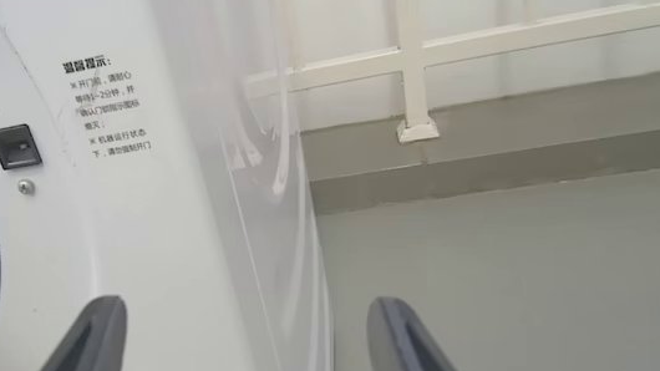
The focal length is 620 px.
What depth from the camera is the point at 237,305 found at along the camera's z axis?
312mm

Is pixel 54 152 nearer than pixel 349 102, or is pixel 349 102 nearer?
pixel 54 152

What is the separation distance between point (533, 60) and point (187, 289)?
3.334 ft

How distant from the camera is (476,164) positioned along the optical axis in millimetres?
1059

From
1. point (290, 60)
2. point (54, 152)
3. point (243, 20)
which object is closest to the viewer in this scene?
point (54, 152)

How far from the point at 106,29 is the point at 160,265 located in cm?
12.0

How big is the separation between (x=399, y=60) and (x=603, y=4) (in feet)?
1.110

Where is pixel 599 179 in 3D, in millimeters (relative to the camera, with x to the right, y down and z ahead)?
(438, -6, 1065)

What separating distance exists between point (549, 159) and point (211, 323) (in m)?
0.861

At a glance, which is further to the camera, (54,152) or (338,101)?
(338,101)

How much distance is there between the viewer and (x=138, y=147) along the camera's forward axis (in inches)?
10.60

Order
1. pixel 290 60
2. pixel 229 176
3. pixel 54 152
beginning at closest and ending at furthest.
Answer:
1. pixel 54 152
2. pixel 229 176
3. pixel 290 60

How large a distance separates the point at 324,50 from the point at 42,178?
0.824 meters

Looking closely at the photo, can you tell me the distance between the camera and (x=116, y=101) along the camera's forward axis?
0.851ft

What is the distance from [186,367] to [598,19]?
0.964 m

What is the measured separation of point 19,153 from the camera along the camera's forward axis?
0.949ft

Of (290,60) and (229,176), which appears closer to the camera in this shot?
(229,176)

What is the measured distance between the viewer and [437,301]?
851 mm

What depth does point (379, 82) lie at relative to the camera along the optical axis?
114.0 centimetres

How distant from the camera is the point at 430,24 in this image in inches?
42.31

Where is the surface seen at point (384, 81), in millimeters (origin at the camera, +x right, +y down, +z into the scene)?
(99, -187, 1139)

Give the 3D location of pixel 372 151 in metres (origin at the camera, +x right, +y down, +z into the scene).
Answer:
(0.079, -0.059, 1.126)

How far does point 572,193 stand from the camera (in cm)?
103.9
